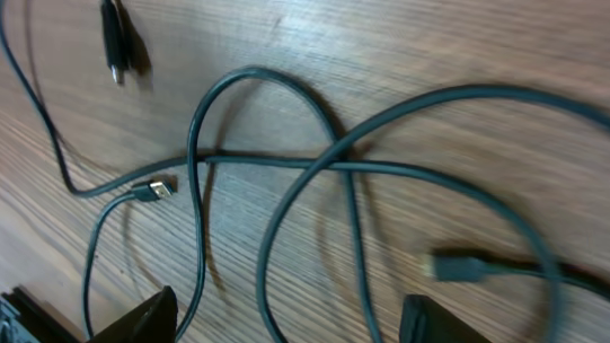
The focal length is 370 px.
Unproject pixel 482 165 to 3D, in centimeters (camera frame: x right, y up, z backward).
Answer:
(7.4, 0.3, -15.4)

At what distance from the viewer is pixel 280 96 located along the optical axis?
0.193 meters

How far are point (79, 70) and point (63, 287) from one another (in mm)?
241

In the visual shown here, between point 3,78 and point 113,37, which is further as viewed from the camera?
point 3,78

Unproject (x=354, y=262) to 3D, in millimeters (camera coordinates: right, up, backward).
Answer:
(26, -48, -194)

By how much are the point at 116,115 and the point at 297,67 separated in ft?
0.512

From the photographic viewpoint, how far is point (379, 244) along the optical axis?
0.185 m

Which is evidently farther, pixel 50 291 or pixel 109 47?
pixel 50 291

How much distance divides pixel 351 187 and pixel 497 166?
2.56 inches

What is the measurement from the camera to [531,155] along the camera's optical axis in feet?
0.473

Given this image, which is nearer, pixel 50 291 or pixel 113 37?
pixel 113 37

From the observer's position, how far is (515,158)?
14.7 cm

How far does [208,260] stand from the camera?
252mm

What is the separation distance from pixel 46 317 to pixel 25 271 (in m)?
0.061

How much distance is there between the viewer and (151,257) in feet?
0.933

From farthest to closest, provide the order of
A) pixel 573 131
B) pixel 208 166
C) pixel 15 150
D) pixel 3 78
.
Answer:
pixel 15 150 → pixel 3 78 → pixel 208 166 → pixel 573 131

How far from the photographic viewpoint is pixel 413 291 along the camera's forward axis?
182 millimetres

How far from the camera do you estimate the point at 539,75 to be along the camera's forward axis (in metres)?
0.137

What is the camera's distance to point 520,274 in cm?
15.4

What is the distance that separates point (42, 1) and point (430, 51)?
29.3 centimetres

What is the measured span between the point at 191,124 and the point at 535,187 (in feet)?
0.591

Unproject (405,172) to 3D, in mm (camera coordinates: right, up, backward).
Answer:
(45, 0, -166)

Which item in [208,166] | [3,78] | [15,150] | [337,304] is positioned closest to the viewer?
[337,304]
